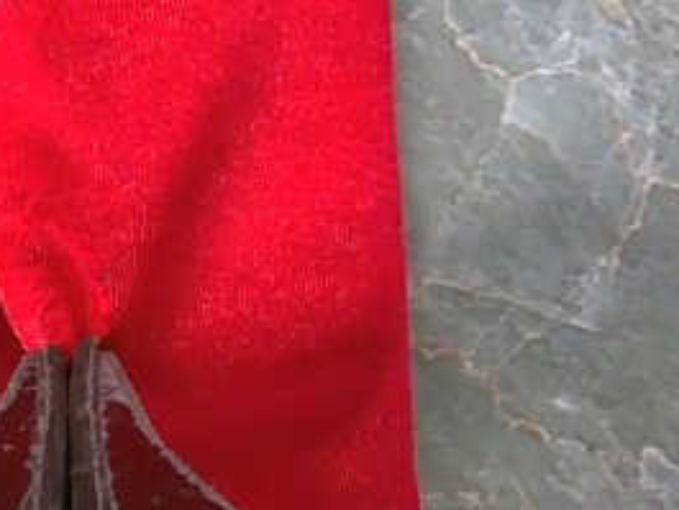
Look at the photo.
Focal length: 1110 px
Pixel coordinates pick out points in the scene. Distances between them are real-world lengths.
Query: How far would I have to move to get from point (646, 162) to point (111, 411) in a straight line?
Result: ~100 millimetres
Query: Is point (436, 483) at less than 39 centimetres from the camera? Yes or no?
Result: Yes.
